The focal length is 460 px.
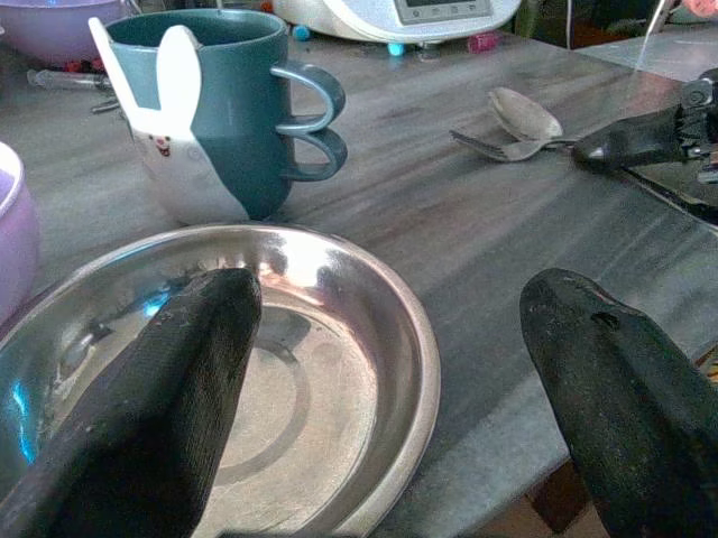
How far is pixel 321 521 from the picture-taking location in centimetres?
11.8

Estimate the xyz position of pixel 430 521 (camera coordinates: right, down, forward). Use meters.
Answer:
(0.019, 0.076, 0.133)

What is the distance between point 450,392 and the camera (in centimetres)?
16.4

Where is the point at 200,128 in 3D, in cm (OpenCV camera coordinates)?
(-6.9, -5.8, 18.9)

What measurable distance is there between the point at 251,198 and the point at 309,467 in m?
0.13

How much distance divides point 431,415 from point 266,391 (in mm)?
65

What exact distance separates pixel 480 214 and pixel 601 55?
0.41m

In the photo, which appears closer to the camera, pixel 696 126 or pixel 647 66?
pixel 696 126

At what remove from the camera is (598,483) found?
71 millimetres

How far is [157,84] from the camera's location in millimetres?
178

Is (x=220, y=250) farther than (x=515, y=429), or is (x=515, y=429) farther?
(x=220, y=250)

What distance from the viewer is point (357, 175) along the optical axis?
0.29 meters

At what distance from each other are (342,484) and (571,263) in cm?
15.5

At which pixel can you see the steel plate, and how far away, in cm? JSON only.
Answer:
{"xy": [324, 371], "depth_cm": 16.7}

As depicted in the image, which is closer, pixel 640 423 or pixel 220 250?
pixel 640 423

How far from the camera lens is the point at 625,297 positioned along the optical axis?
0.670 feet

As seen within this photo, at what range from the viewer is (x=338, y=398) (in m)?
0.16

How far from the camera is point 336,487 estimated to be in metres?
0.13
